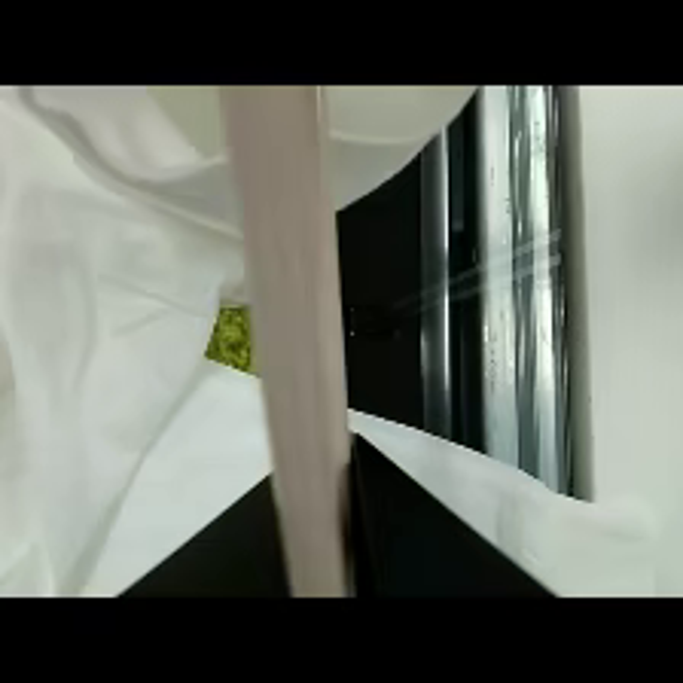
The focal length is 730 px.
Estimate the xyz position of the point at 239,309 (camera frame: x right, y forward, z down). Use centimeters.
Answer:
(-3.0, 28.3, -1.7)

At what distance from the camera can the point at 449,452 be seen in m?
0.291

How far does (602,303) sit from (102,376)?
20.9 centimetres

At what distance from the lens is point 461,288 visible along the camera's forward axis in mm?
307

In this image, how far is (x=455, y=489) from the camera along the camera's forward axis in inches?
11.41

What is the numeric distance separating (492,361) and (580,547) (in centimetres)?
8.3

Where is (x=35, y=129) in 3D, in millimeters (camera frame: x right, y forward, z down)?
(-99, 257, -79)

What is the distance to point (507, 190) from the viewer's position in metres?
0.316

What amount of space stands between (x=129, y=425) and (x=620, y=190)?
0.232 m

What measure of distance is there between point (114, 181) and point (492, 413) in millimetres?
173

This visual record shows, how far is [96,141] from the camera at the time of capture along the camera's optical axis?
0.255 meters

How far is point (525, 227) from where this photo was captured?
1.036 feet

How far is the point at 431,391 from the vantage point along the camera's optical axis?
299 millimetres

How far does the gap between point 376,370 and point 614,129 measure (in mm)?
156

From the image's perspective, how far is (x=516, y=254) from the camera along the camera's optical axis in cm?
31.4

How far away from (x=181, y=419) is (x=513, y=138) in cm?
18.6

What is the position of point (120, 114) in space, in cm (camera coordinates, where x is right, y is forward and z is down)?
(-6.8, 25.3, -8.3)

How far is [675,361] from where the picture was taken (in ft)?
1.041
